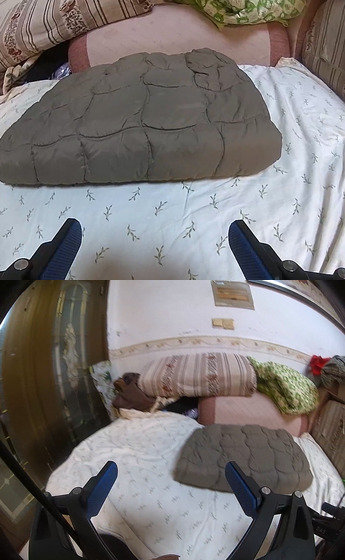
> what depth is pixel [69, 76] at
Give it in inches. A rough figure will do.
19
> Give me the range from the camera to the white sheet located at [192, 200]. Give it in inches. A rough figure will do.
12
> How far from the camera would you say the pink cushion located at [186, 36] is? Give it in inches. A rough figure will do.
25
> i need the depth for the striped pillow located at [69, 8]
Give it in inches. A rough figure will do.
21
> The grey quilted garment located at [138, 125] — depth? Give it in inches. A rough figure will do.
12
